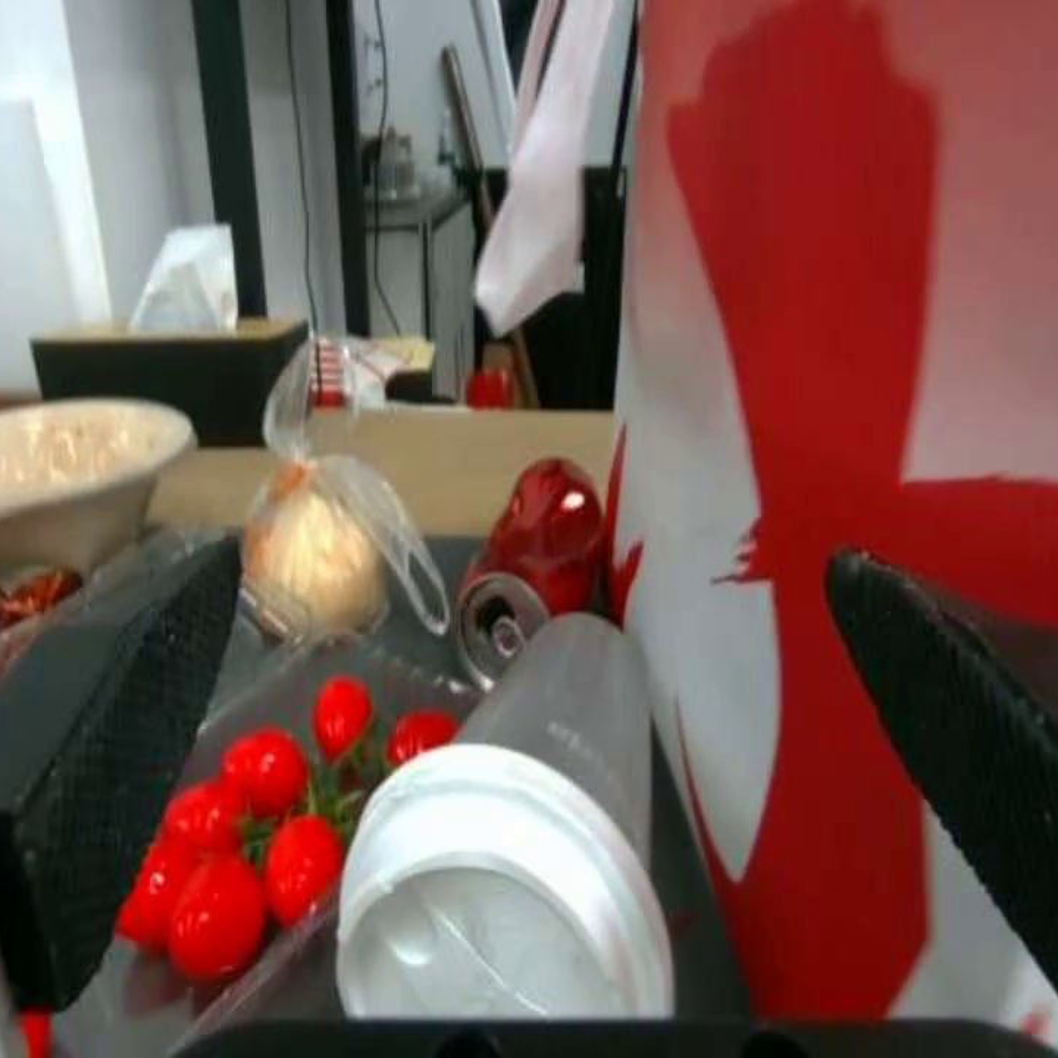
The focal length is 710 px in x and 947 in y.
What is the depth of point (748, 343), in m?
0.188
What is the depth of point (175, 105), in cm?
82.4
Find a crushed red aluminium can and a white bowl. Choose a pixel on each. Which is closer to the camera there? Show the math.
Crushed red aluminium can: at (538, 567), depth ≈ 35.2 cm
White bowl: at (78, 453), depth ≈ 48.7 cm
Comparison: 35.2 < 48.7
Answer: crushed red aluminium can
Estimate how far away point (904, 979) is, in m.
0.147
